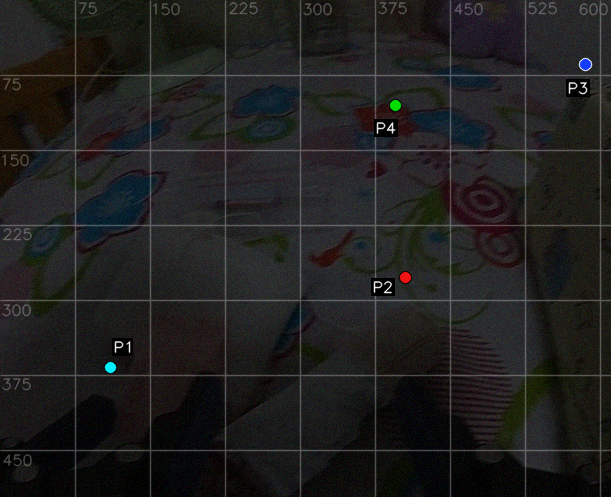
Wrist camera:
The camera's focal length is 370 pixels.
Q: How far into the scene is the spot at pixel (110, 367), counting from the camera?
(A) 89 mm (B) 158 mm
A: (B)
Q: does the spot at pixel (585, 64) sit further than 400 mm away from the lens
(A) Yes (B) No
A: (A)
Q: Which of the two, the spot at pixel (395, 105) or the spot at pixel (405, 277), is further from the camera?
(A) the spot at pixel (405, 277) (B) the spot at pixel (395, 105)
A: (B)
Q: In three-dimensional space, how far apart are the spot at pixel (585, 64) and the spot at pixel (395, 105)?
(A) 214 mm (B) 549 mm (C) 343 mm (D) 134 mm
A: (B)
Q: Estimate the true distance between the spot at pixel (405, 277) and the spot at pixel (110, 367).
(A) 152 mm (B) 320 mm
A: (A)
